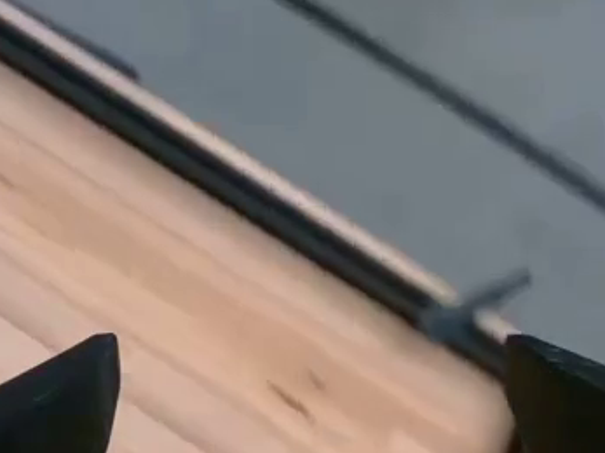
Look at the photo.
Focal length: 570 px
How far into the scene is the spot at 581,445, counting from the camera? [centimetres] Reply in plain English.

Measured from the camera, the spot at 581,445 is 8.5 cm away.

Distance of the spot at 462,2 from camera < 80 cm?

No.

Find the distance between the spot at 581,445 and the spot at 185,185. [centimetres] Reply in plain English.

The actual distance between the spot at 581,445 and the spot at 185,185 is close to 31.3 cm.

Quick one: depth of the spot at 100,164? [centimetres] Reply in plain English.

The depth of the spot at 100,164 is 35.7 cm.

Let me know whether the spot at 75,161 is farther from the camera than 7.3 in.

Yes.

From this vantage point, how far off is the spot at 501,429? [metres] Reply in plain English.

The z-distance from the camera to the spot at 501,429 is 0.365 m.

